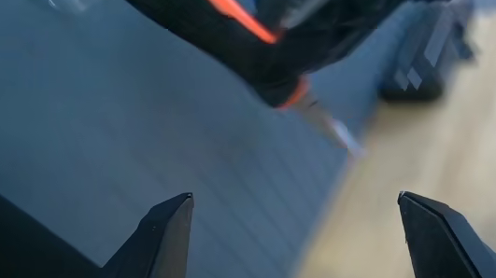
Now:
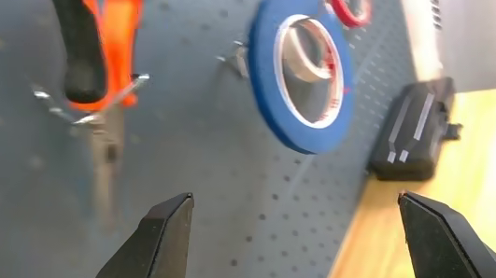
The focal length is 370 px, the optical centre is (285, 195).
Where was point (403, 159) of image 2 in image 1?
[415, 87]
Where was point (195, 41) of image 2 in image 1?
out of view
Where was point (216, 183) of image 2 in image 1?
[217, 93]
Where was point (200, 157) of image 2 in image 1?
[199, 64]
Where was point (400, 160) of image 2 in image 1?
[413, 88]
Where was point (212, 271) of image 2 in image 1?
[214, 182]
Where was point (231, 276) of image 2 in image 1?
[233, 189]
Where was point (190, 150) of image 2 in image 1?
[188, 55]
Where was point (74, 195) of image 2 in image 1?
[70, 90]
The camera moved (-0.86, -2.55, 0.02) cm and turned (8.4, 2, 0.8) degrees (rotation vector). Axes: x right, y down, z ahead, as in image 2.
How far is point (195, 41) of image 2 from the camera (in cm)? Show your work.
In image 1: out of view, so can't triangulate
Depth ≈ 26.2 cm
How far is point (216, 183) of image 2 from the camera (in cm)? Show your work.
In image 1: (217, 93)
Lens distortion: small
Corrected for the turn = (217, 93) rotated by (-8.4, -2, -0.8) degrees = (205, 150)
Disparity in y = 150 − 183 = -33 px
Pixels from centre = 150 − 195 = -45 px
Depth = (focal length × move down − pixels from centre × move ahead) / disparity = (370 × (-2.55) − (-45) × 0.02) / (-33) = (-943.5 − (-0.9)) / (-33) = -942.6 / (-33) = 28.6 cm
